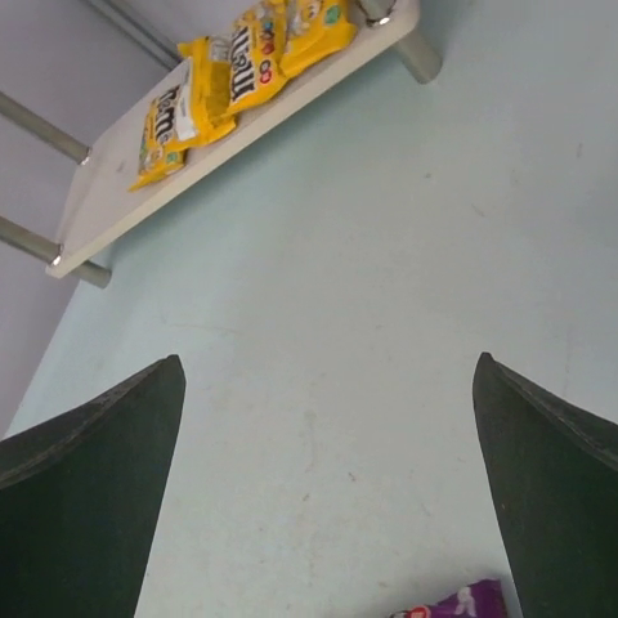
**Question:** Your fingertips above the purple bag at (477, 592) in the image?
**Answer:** yes

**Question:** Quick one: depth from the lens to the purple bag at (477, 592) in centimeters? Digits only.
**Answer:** 24.8

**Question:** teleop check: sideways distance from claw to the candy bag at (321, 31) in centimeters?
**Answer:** 0.5 left

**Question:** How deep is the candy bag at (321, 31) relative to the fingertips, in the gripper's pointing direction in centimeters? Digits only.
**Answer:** 32.8

